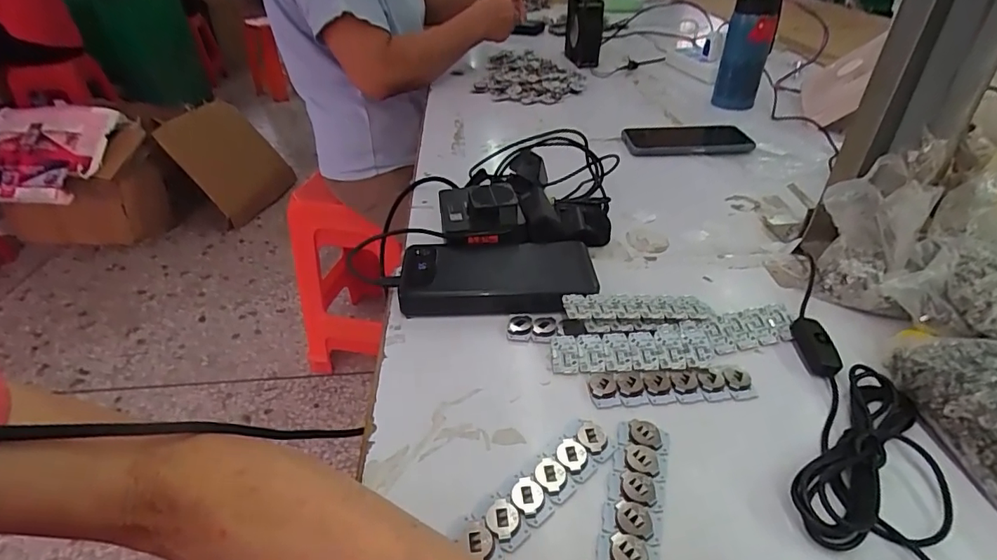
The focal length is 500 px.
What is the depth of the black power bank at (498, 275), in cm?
40.7
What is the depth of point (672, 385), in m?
0.32
